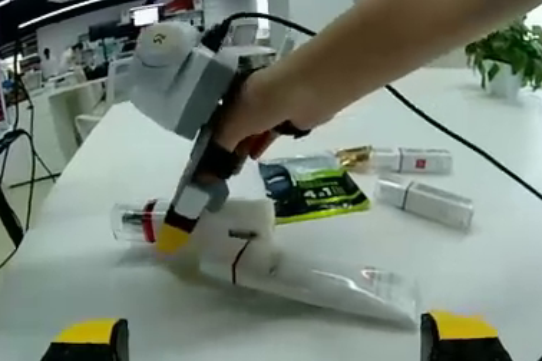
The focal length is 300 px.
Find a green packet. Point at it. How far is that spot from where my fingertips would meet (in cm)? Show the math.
Where the fingertips would meet: at (267, 296), depth ≈ 12.4 cm
Green packet: at (307, 188), depth ≈ 38.9 cm
Forward = object depth − fingertip depth = 38.9 − 12.4 = 26.5 cm
Right of the fingertips ≈ 4.6 cm
Down from the fingertips ≈ -3.9 cm
Distance = √(forward² + right² + down²) = √(26.5² + 4.6² + (-3.9)²) = 27.2 cm
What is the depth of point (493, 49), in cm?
75.7
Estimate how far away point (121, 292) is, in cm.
24.9
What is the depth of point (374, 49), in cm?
16.9
